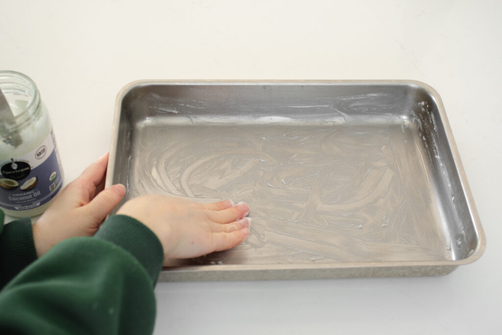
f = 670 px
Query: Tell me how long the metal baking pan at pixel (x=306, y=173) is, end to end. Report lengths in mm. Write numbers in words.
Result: Three hundred thirty millimetres.
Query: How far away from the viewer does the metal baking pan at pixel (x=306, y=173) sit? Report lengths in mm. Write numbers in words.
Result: Six hundred three millimetres.
